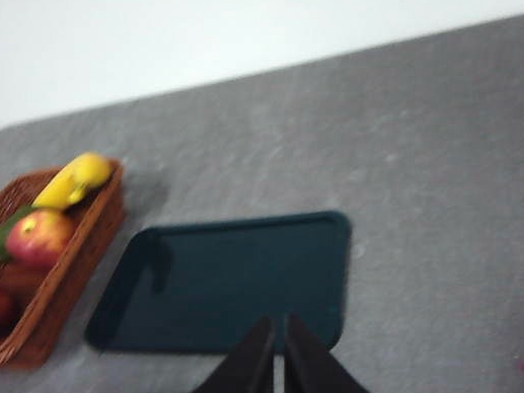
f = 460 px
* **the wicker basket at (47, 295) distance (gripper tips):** 0.40 meters.
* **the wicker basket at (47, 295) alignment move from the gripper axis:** 0.22 meters left, 0.16 meters down.
